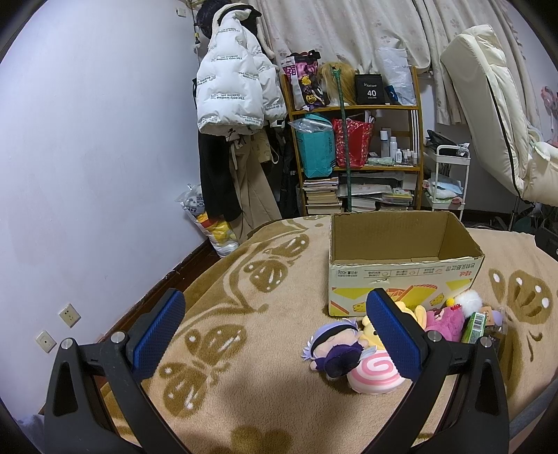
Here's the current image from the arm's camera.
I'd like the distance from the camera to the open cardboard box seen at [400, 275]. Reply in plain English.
Around 24.2 centimeters.

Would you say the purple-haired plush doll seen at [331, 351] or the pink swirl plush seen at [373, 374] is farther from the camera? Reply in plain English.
That's the purple-haired plush doll.

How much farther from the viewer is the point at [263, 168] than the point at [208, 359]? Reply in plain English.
The point at [263, 168] is 89.9 centimeters farther back.

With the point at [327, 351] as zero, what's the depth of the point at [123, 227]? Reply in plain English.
The gap is 64.4 centimeters.

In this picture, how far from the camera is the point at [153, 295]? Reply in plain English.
About 99.7 centimeters.

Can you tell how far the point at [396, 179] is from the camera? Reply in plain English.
I'd estimate 106.2 centimeters.

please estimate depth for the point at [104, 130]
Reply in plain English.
It's roughly 69.5 centimeters from the lens.

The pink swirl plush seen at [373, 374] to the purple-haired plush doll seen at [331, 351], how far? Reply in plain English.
It comes to 5.8 centimeters.

